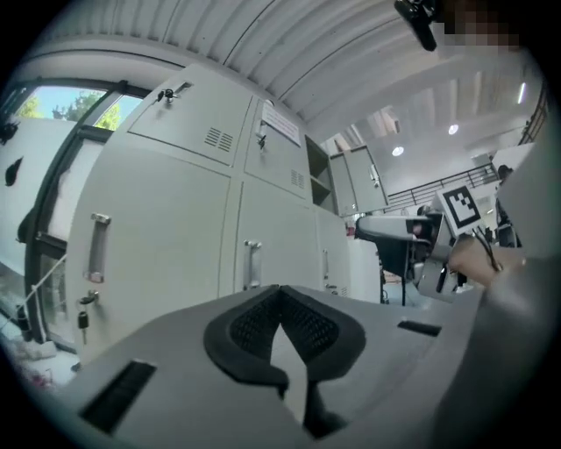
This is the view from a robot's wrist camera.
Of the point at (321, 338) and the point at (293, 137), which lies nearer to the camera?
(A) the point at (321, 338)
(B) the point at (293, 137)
(A)
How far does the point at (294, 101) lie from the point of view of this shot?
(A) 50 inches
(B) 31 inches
(A)
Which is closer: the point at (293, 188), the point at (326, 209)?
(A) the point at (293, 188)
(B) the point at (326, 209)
(A)
